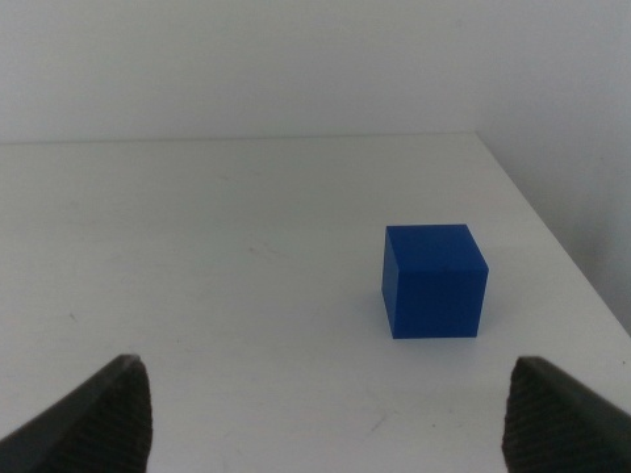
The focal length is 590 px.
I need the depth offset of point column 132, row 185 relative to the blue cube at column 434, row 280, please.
0.194 m
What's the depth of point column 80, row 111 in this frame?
0.612 m
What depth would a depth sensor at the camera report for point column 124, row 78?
0.598 m
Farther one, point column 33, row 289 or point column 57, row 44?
point column 57, row 44
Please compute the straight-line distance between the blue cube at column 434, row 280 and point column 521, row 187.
0.389 m
